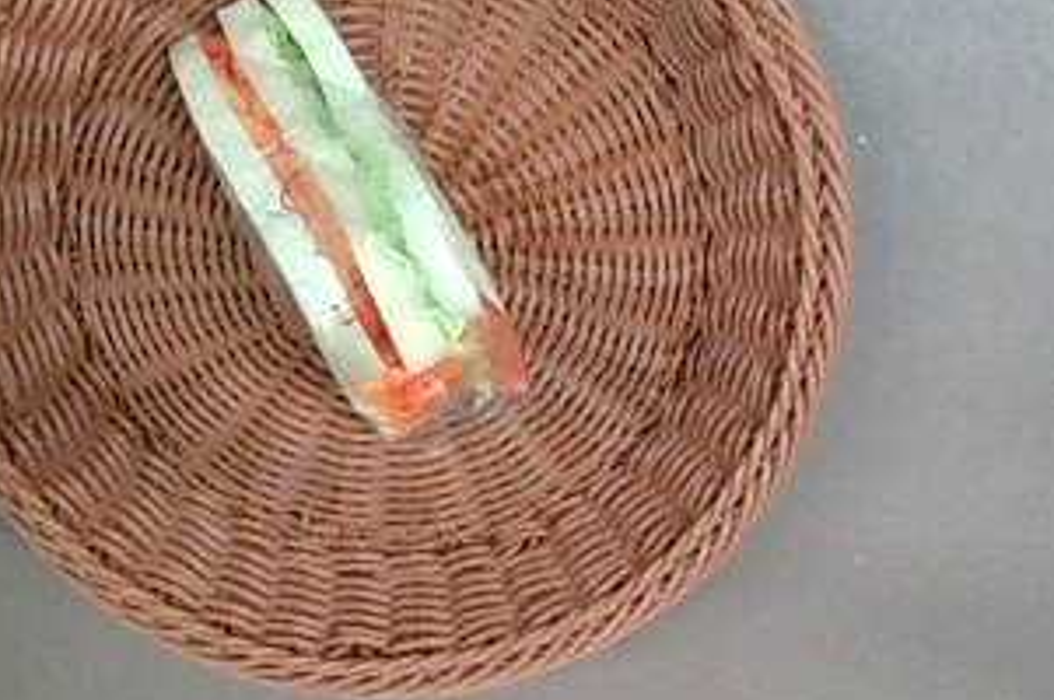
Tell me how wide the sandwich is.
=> 4.8 cm.
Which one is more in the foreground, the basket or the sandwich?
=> The sandwich.
